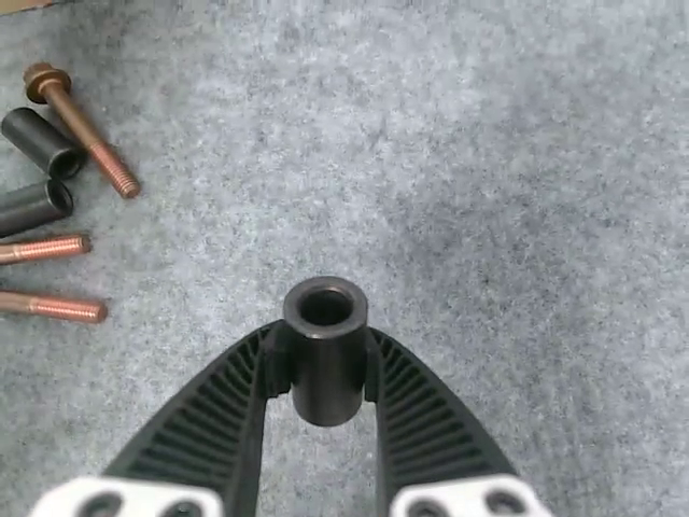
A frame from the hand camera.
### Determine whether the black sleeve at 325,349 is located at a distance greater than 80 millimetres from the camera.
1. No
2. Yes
2

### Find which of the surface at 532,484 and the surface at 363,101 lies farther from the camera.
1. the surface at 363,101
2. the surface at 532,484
1

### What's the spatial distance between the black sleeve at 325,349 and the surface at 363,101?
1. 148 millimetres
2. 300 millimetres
1

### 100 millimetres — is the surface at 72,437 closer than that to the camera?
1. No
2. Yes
1

